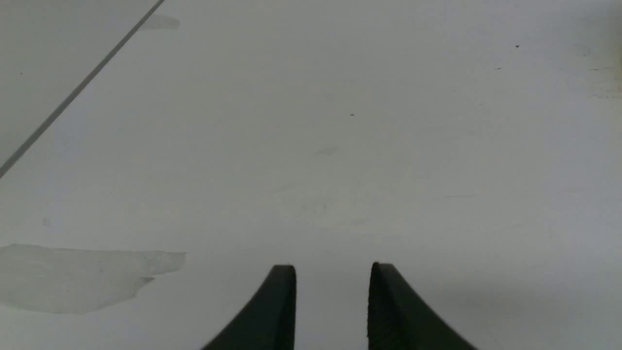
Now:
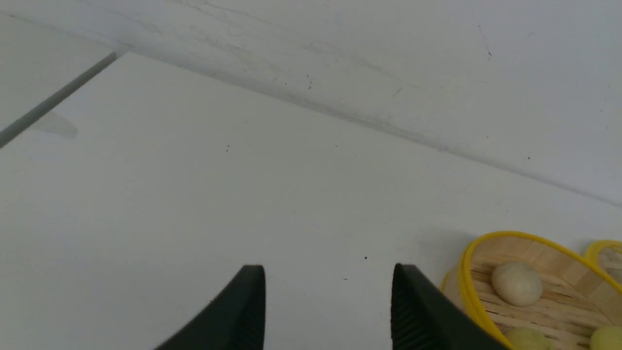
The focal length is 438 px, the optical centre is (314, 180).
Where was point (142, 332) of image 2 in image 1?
[290, 152]
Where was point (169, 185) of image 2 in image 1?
[277, 38]
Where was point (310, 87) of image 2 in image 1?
out of view
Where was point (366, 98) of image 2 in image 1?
out of view
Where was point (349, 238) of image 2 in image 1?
[492, 33]
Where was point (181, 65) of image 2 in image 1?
out of view
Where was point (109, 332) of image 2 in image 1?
[257, 157]
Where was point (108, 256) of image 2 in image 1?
[237, 103]
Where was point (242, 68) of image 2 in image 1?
out of view
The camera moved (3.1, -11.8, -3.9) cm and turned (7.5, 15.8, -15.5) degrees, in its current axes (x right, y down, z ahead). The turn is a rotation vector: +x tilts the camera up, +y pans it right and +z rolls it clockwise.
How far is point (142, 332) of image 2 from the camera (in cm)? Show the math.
In image 1: (290, 152)
Lens distortion: small
With the camera's turn undone = (290, 152) rotated by (-7.5, -15.8, 15.5) degrees = (166, 186)
Shift in y = 186 - 332 = -146 px
Pixels from centre = 186 - 180 = 6 px
Depth = (focal length * move down - pixels from centre * move ahead) / shift = (438 * (-11.8) - 6 * (-3.9)) / (-146) = (-5168.4 - (-23.4)) / (-146) = -5145 / (-146) = 35.2 cm
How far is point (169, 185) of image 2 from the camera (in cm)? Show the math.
In image 1: (277, 38)
Lens distortion: small
With the camera's turn undone = (277, 38) rotated by (-7.5, -15.8, 15.5) degrees = (188, 72)
Shift in y = 72 - 185 = -113 px
Pixels from centre = 72 - 180 = -108 px
Depth = (focal length * move down - pixels from centre * move ahead) / shift = (438 * (-11.8) - (-108) * (-3.9)) / (-113) = (-5168.4 - 421.2) / (-113) = -5589.6 / (-113) = 49.5 cm
